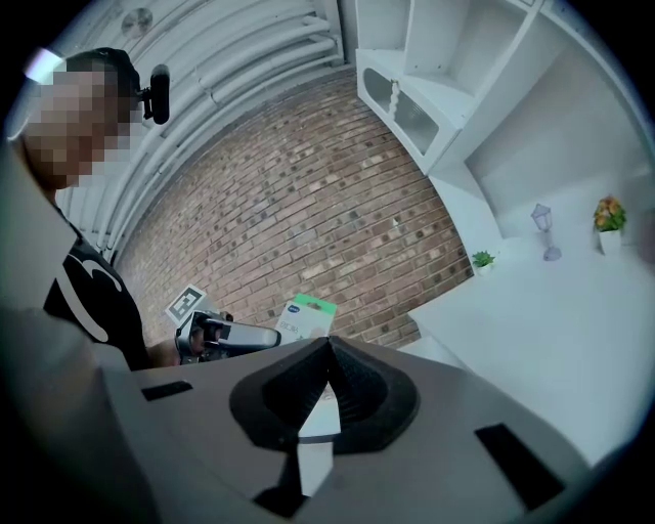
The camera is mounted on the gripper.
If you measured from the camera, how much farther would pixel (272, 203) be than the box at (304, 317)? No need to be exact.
About 61 centimetres.
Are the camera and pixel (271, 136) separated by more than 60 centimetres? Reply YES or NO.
YES
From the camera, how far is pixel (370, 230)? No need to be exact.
Somewhere near 73 centimetres.
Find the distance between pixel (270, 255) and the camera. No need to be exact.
It's 80 centimetres away.
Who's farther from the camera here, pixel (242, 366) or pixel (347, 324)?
Farther: pixel (347, 324)
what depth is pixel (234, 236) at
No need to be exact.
It's roughly 85 centimetres from the lens.
